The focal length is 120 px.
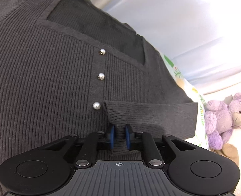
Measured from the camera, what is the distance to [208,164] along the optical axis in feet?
0.164

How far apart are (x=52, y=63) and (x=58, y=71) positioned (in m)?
0.013

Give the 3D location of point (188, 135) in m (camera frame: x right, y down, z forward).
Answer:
(0.179, 0.099, 0.281)

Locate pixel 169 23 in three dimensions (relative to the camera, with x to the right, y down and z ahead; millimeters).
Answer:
(162, -245, 329)

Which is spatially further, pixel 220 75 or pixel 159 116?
pixel 220 75

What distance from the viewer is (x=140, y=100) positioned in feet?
0.721

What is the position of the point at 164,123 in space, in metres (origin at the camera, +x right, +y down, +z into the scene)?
(0.086, 0.049, 0.228)

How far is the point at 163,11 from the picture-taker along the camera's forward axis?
291mm

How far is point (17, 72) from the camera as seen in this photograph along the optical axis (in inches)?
3.94

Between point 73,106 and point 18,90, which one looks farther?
point 73,106

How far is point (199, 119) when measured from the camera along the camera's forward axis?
406 millimetres

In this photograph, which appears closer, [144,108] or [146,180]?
[146,180]

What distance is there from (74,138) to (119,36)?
22.5cm

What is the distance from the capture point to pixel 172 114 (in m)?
0.263

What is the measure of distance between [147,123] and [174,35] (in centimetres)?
35.5

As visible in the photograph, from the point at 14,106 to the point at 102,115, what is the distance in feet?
0.356

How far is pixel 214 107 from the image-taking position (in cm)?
49.7

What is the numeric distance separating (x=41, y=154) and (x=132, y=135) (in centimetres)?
7.6

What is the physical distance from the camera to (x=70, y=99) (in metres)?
0.138

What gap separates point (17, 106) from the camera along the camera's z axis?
0.094 m

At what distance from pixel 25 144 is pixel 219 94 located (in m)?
0.901

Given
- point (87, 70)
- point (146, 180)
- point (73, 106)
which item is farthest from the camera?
point (87, 70)

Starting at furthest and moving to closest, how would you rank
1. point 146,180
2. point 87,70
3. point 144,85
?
point 144,85, point 87,70, point 146,180
